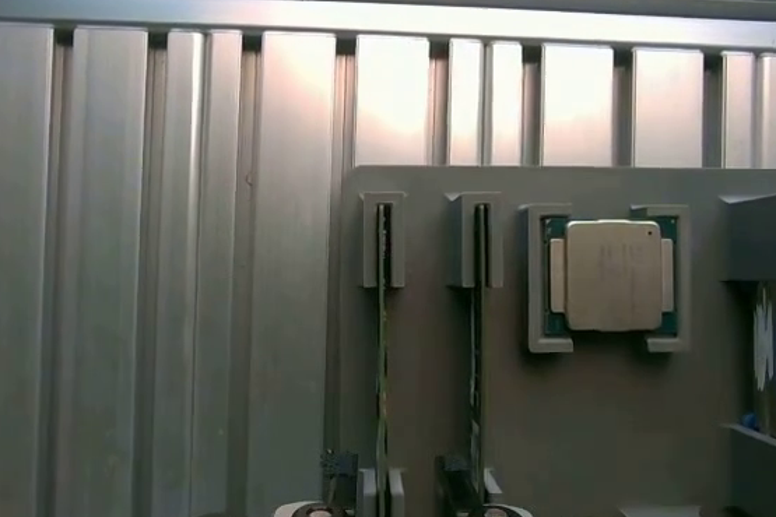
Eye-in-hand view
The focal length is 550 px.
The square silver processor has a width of 4.4 centimetres.
